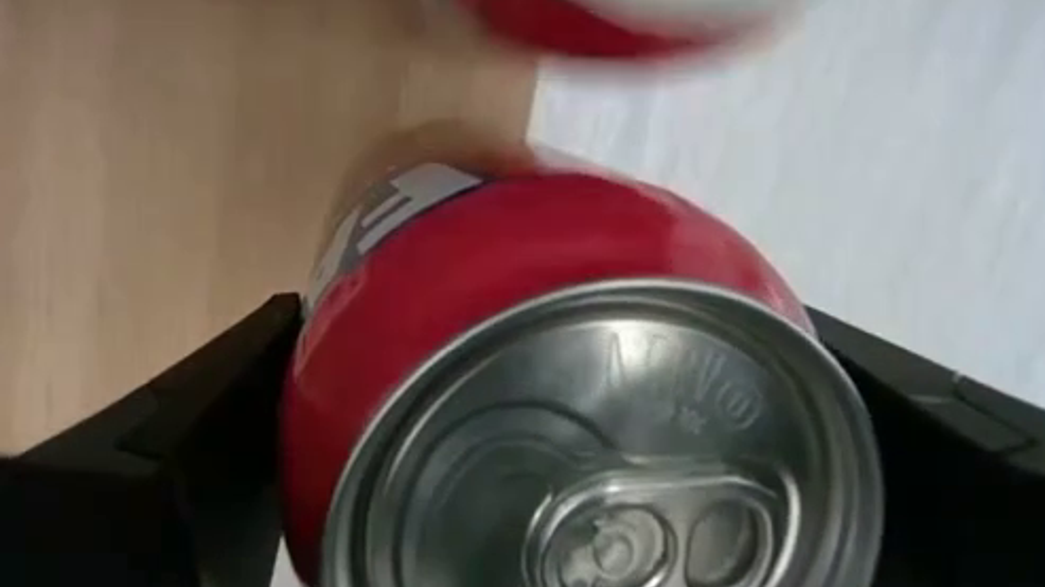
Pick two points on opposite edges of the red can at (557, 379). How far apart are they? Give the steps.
Physical size ~ 5.8 cm
Edge pixels: (287, 379), (851, 379)
Size in the image = 851 - 287 = 564 px
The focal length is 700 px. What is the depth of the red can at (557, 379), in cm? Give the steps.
Depth = focal length * physical size / size in the image = 700 * 5.8 / 564 = 7.2 cm
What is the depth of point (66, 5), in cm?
17.2
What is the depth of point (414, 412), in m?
0.064
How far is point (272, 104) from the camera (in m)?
0.183
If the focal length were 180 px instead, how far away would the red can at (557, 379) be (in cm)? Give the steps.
Depth = focal length * physical size / size in the image = 180 * 5.8 / 564 = 1.9 cm
